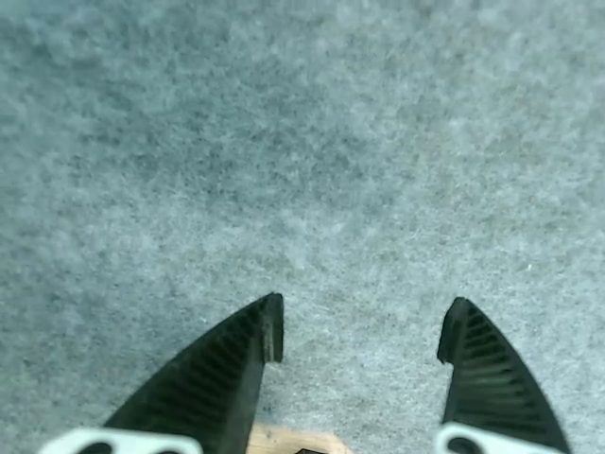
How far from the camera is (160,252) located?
151 mm

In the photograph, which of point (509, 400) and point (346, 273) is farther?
point (346, 273)

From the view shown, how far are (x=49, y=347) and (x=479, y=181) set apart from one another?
0.169 m

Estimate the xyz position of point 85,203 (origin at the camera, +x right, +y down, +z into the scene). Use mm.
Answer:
(-77, -8, 145)

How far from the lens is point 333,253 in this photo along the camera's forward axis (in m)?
0.151

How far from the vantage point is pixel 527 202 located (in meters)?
0.146

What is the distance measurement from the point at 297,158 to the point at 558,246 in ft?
0.318

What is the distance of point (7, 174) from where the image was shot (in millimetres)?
141

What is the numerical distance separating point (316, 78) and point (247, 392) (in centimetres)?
9.2

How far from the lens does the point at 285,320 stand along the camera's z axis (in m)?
0.159

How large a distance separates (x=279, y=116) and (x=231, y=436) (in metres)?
0.093

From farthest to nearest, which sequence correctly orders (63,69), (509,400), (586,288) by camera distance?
(586,288), (63,69), (509,400)

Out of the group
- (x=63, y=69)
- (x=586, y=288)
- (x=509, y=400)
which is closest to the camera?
(x=509, y=400)

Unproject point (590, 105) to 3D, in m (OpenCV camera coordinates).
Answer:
(0.087, -0.038, 0.134)

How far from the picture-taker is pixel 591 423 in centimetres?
17.6

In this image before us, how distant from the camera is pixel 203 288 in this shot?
0.156 m

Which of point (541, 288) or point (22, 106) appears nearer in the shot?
point (22, 106)

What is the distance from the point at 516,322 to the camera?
161 millimetres

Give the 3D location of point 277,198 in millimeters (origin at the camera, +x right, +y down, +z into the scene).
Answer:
(-12, -10, 145)

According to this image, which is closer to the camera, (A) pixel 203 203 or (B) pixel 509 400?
(B) pixel 509 400

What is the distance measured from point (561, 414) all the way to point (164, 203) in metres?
0.177

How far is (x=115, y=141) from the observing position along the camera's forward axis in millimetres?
138

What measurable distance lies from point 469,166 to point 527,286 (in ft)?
0.169
